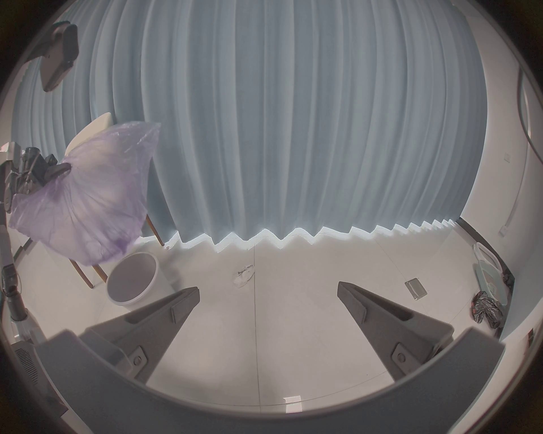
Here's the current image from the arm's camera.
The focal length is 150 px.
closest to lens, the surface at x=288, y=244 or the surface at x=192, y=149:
The surface at x=192, y=149.
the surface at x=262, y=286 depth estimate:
619 millimetres.
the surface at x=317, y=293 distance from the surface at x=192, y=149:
794 millimetres.
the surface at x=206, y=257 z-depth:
749 millimetres.
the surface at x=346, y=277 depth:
634 millimetres.
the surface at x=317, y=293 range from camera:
578 millimetres.
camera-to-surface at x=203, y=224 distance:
823 millimetres.
